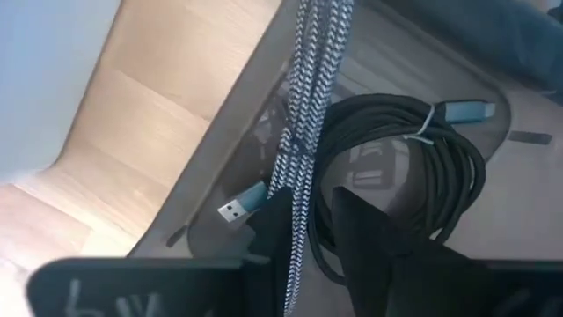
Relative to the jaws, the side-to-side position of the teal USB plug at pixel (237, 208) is 3 cm left.
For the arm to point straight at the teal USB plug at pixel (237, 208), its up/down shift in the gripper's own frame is 3 cm down.
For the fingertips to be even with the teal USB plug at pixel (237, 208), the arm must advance 4 cm.
